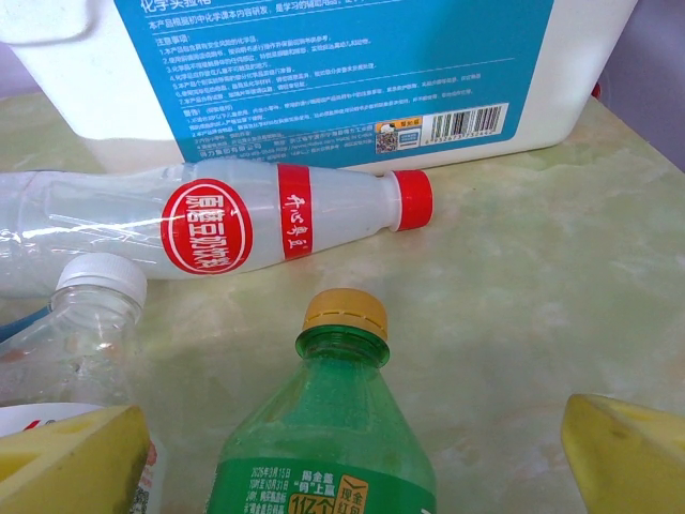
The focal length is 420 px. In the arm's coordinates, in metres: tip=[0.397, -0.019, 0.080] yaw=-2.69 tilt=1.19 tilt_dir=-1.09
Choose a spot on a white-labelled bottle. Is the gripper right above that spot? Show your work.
White-labelled bottle: pixel (212, 216)
Where the gripper would land: (356, 438)
Gap right in the image ≈ -0.057 m
Gap up in the image ≈ 0.095 m
Image right, in the arm's axes = (cos(yaw), sin(yaw)) = (cos(-2.69), sin(-2.69)) = (-0.900, -0.436)
Image up, in the arm's axes = (-sin(yaw), cos(yaw)) = (0.436, -0.900)
Move = gap right × image right + gap up × image up = -0.057 × (-0.900, -0.436) + 0.095 × (0.436, -0.900) = (0.093, -0.061) m
Target = tip + move = (0.397, -0.019) + (0.093, -0.061) = (0.490, -0.080) m
Length of the move = √(0.093² + (-0.061)²) = 0.111 m
Lined up (within 0.02 m)? 0.111 ≥ 0.02, so no
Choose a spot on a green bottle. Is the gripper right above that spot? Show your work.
Green bottle: pixel (332, 447)
Where the gripper would land: (356, 438)
Gap right in the image ≈ -0.005 m
Gap up in the image ≈ -0.002 m
Image right, in the arm's axes = (cos(yaw), sin(yaw)) = (cos(-2.69), sin(-2.69)) = (-0.900, -0.436)
Image up, in the arm's axes = (-sin(yaw), cos(yaw)) = (0.436, -0.900)
Move = gap right × image right + gap up × image up = -0.005 × (-0.900, -0.436) + (-0.002) × (0.436, -0.900) = (0.004, 0.004) m
Target = tip + move = (0.397, -0.019) + (0.004, 0.004) = (0.401, -0.015) m
Length of the move = √(0.004² + 0.004²) = 0.006 m
Lined up (within 0.02 m)? 0.006 < 0.02, so yes
